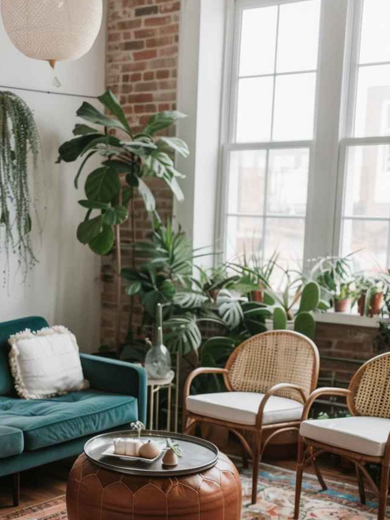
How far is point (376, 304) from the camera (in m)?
4.719
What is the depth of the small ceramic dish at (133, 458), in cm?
339.6
